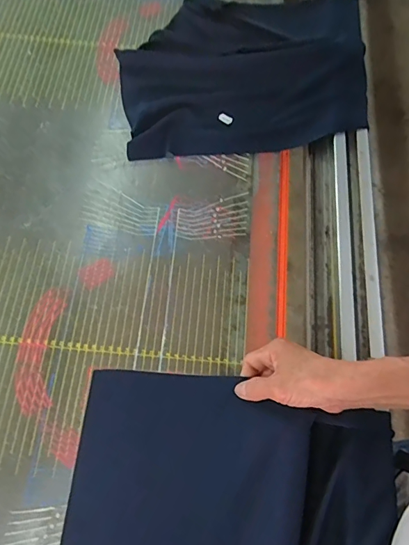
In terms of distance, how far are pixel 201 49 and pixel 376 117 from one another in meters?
1.06

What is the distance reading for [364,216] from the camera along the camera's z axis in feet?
1.87

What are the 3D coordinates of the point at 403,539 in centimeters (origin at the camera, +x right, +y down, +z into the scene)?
(17.9, 24.0, 37.4)

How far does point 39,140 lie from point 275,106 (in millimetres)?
354

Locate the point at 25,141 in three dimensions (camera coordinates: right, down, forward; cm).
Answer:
(-26.4, -19.3, 62.3)

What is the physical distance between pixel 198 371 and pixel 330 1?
0.64 meters

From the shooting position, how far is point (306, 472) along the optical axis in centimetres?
44.7

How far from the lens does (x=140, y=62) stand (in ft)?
2.19

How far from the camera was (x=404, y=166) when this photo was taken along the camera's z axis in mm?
1454

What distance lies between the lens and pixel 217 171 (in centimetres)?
61.0

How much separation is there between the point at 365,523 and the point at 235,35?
2.286 ft

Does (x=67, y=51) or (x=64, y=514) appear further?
(x=67, y=51)

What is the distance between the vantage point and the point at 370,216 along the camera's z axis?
0.56 meters

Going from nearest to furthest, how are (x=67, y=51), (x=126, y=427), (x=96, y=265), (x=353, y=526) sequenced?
(x=353, y=526), (x=126, y=427), (x=96, y=265), (x=67, y=51)

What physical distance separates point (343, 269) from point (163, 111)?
357 mm

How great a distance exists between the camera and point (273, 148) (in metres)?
0.63

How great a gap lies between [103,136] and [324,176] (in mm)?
330

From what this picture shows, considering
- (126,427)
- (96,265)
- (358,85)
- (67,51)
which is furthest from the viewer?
(67,51)

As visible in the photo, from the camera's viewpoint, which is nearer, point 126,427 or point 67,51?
point 126,427

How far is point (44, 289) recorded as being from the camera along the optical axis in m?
0.54

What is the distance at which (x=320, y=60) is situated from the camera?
0.64m

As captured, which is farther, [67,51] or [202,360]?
[67,51]

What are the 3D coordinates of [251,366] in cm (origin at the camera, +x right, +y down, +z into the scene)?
(5.4, 10.7, 47.7)
